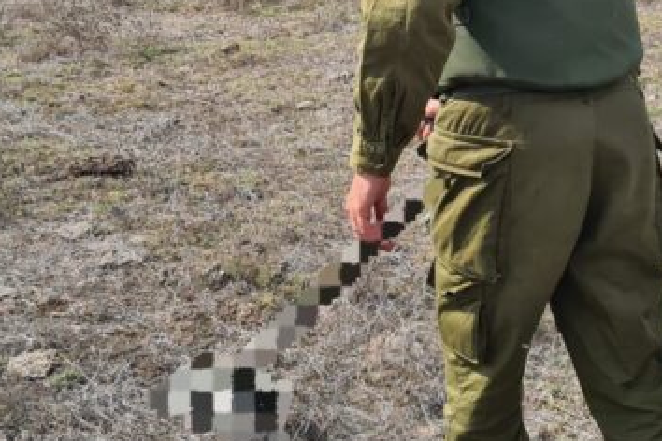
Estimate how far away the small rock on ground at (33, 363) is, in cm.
309.4
